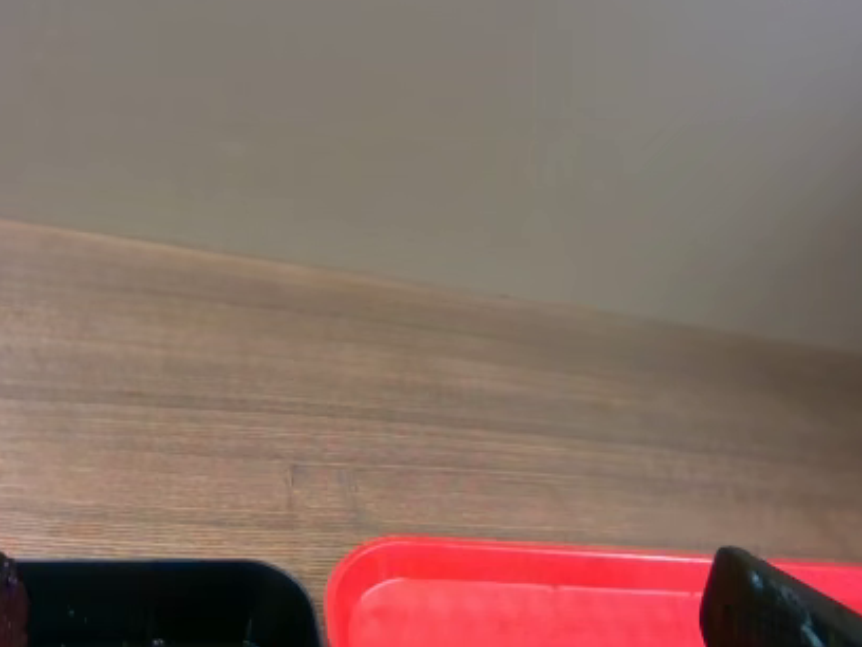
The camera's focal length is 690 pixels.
- TCP to the black tray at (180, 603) along tool axis: 12.1 cm
- Wrist camera up/down from the gripper axis toward the black tray: Down
- end effector lateral offset to the black tray: Left by 6.9 cm
